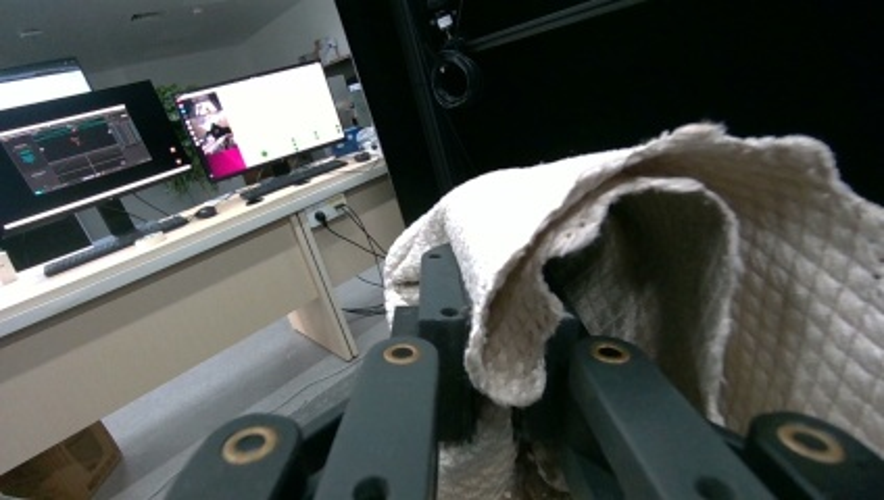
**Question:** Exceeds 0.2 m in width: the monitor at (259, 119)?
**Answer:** Yep.

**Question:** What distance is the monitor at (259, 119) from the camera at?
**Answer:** That's 1.87 m.

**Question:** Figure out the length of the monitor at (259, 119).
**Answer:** 0.58 m.

